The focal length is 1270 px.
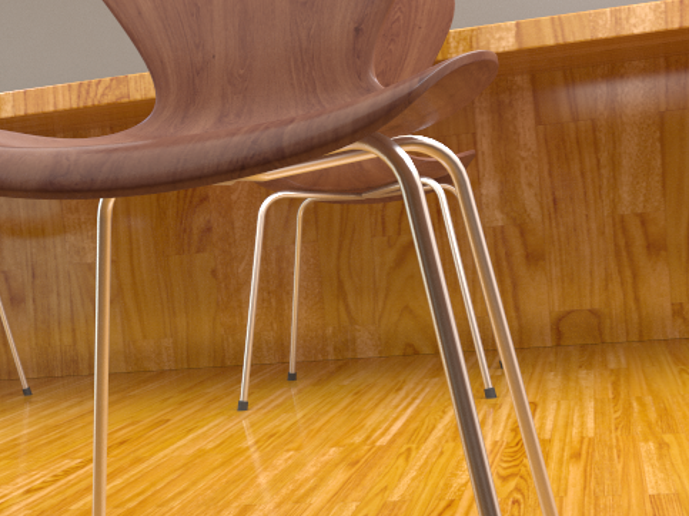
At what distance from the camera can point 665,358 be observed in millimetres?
2337

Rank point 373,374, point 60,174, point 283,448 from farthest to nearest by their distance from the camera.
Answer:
point 373,374 > point 283,448 > point 60,174

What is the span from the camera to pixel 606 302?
2645 millimetres

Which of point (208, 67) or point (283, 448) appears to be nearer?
point (208, 67)

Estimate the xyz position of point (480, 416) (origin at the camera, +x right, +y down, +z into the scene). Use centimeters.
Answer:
(19, 23, 185)

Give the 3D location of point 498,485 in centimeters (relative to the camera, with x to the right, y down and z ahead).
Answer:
(17, 25, 139)

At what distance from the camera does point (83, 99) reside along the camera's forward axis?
7.74 ft

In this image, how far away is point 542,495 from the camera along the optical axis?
40.4 inches

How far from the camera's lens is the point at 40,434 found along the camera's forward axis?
2016 millimetres

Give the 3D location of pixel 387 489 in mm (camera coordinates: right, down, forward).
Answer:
(47, 258, 1411)

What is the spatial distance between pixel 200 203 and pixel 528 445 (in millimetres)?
1852

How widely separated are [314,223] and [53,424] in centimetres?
84

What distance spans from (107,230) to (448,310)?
0.44 metres

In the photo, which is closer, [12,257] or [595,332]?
[595,332]

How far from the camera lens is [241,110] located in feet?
3.35

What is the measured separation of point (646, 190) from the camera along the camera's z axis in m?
2.62

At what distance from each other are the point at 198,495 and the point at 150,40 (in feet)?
2.00

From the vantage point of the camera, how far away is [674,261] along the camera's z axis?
2.62 m

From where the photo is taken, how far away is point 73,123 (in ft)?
8.66

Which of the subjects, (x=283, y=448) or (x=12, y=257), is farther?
(x=12, y=257)

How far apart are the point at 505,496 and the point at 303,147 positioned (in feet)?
2.38

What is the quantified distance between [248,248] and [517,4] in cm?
75

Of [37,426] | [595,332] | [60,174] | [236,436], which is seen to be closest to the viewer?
[60,174]
